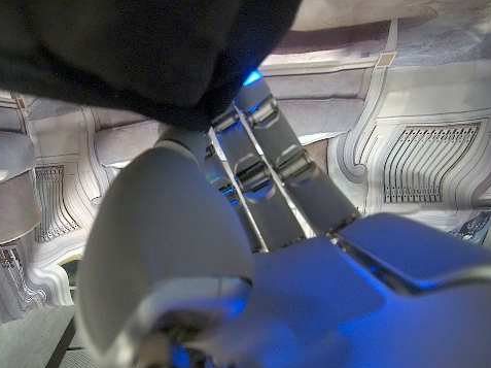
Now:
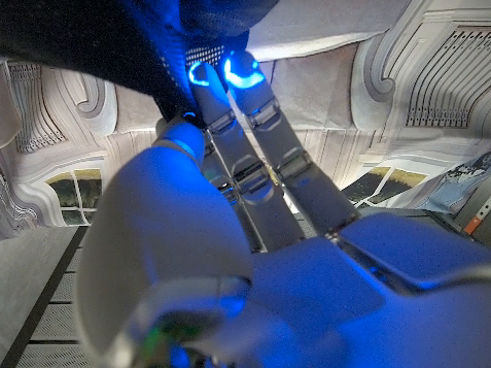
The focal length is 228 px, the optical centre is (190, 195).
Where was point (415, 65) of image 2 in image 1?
[380, 153]
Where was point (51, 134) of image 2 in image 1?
[67, 224]
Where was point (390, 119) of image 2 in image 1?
[369, 196]
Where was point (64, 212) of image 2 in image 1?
[72, 292]
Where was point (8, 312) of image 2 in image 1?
out of view
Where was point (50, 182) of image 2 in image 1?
[62, 264]
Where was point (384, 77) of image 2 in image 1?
[356, 163]
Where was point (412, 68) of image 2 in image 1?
[378, 156]
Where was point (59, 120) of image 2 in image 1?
[74, 212]
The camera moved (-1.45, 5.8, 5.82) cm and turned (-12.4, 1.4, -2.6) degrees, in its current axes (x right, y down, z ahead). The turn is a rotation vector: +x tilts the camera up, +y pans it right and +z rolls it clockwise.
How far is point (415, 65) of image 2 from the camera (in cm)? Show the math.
Match in image 1: (380, 153)
Lens distortion: small, but non-square pixels can throw off triangulation
Depth: about 46.5 cm
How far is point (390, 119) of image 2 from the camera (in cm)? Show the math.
Match in image 1: (369, 196)
Lens distortion: small, but non-square pixels can throw off triangulation
Depth: about 51.5 cm
